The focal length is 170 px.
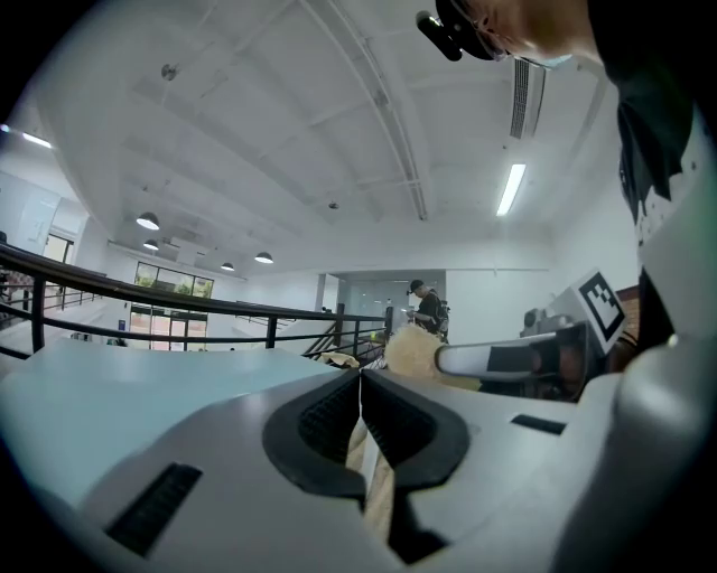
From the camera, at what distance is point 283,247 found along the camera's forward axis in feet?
19.434

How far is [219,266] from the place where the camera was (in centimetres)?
555.8

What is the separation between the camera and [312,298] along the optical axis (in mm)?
5065

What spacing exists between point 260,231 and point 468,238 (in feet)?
20.055

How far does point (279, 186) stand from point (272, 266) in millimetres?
3433

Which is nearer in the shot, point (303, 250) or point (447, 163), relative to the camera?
point (447, 163)

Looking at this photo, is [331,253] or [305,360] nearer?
[305,360]

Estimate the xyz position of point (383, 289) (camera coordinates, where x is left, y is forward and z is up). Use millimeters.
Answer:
(-891, 5290, -154)

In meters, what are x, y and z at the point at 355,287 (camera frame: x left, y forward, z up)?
(-0.009, 5.749, -0.090)

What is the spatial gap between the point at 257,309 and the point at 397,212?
3.988 m

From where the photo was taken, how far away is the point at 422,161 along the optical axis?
222.7 centimetres

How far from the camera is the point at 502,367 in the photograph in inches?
3.64

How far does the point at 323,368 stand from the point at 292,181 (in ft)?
12.934

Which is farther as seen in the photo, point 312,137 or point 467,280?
point 467,280

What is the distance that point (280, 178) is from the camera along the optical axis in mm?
3178

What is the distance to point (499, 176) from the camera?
84.00 inches

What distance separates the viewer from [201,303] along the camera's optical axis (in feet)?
2.392

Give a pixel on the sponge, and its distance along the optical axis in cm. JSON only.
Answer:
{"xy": [407, 349], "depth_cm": 14.3}
